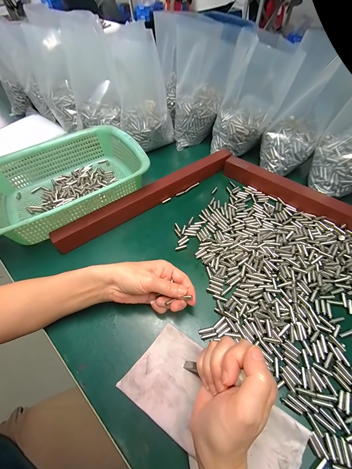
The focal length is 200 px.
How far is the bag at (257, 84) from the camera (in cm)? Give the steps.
Endpoints: (273, 33), (239, 156)
Actual size ≈ 27.4 cm
Size in the image = √((273 - 239)² + (156 - 33)²) = 128 px
Distance = focal length · actual size / size in the image = 200 · 27.4 / 128 = 42.8 cm
